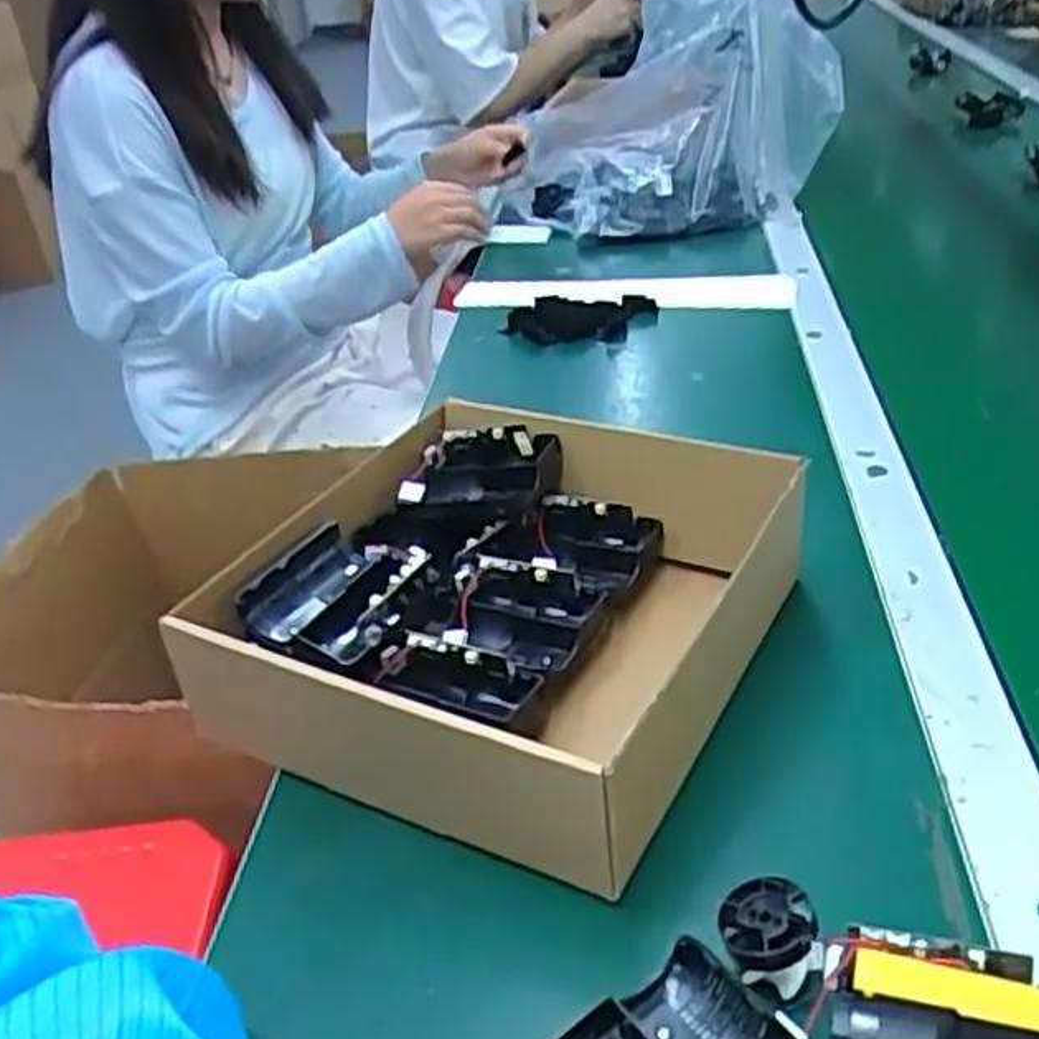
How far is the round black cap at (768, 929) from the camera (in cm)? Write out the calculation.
Edge pixels: (717, 924), (818, 924)
Physical size ≈ 3.6 cm
Size in pixels = 818 − 717 = 101 px
Focal length ≈ 1030 px
Distance from the camera = focal length × physical size / size in pixels = 1030 × 3.6 / 101 = 36.7 cm
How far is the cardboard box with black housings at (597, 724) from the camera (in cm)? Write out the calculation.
Edge pixels: (161, 620), (659, 829)
Physical size ≈ 27.2 cm
Size in pixels = √((659 − 161)² + (829 − 620)²) = 540 px
Distance from the camera = focal length × physical size / size in pixels = 1030 × 27.2 / 540 = 51.9 cm
